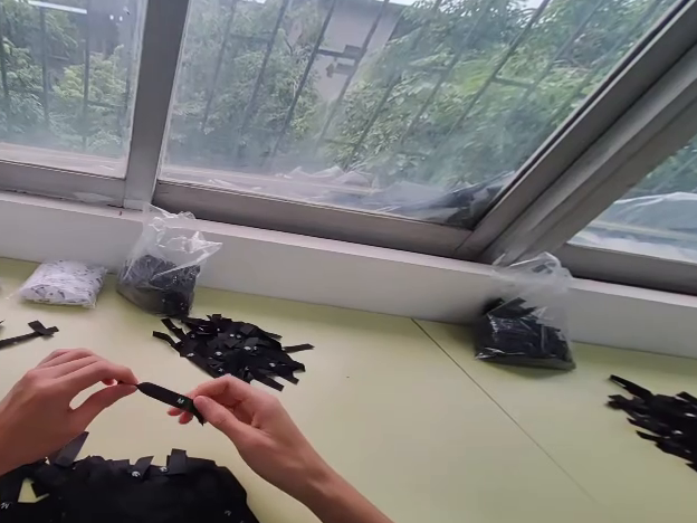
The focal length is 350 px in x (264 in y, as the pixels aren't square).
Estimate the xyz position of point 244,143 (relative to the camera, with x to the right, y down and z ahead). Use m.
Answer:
(-1.275, -2.051, 4.773)

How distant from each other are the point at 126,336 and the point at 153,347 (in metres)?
0.046

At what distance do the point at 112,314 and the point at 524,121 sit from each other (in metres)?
1.969

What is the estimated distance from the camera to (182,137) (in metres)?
5.530

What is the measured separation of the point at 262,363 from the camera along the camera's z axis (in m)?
0.462

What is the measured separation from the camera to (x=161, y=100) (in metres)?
0.500

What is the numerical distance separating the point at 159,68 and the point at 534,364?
85.0 centimetres

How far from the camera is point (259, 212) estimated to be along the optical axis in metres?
0.665

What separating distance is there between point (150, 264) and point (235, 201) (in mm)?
281

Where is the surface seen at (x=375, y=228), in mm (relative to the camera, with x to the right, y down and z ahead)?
(44, -82, 797)

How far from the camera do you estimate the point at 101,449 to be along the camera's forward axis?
0.392 metres

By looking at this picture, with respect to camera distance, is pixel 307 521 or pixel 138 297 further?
pixel 138 297

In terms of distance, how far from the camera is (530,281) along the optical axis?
2.579 feet

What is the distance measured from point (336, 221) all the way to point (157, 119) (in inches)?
15.69

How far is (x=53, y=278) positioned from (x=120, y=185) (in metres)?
0.256

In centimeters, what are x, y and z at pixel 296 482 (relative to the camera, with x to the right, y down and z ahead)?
(-2.9, 22.2, 25.8)

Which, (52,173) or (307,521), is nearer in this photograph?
(307,521)

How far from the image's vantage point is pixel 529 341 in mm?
759

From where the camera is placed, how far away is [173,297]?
48.6cm

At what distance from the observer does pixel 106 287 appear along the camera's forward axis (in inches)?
19.40
